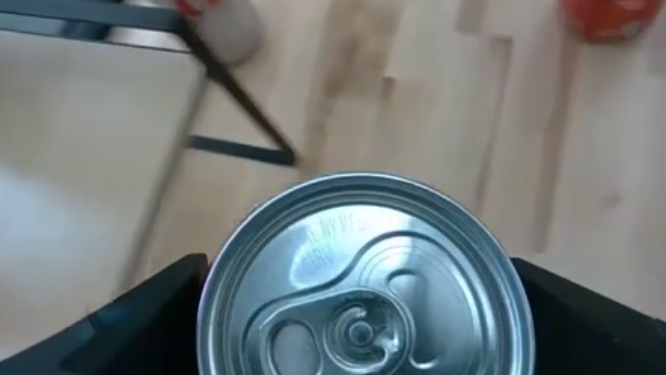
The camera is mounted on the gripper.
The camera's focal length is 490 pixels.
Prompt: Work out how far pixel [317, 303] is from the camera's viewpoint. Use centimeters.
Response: 8.5 cm

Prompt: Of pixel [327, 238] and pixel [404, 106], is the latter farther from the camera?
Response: yes

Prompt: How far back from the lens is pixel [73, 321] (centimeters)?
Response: 20.8 cm

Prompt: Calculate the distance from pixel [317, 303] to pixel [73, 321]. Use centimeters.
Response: 17.1 cm

